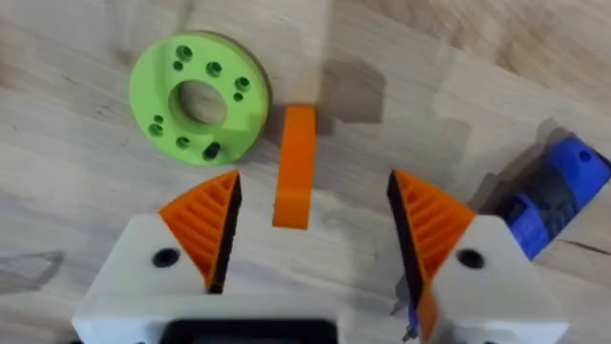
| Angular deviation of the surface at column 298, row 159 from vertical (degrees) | 18 |
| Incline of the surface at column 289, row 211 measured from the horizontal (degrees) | 9 |
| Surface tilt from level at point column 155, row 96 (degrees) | 4 |
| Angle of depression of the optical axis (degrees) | 60 |
